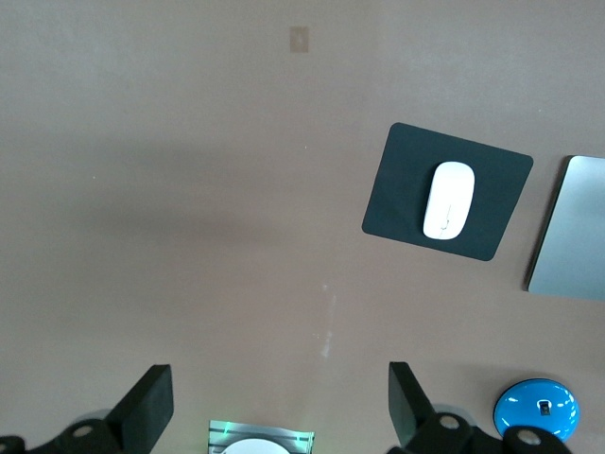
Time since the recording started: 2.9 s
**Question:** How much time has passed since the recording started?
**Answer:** 2.9 seconds have passed since the recording started.

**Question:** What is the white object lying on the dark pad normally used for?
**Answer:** Controlling a computer's pointer

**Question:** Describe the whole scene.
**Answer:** The camera looks down on a plain beige-grey surface with a white computer mouse resting on a dark rectangular pad. A flat grey metallic item is cut off by the right edge, and a shiny blue round object sits near the bottom right. Two black gripper fingers reach in from the bottom, with a pale green and white item partly visible between them.

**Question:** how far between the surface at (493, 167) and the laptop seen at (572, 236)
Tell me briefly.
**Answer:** roughly 16.3 centimetres

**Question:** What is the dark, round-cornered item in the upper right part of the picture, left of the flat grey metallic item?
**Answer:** It is a dark mouse pad.

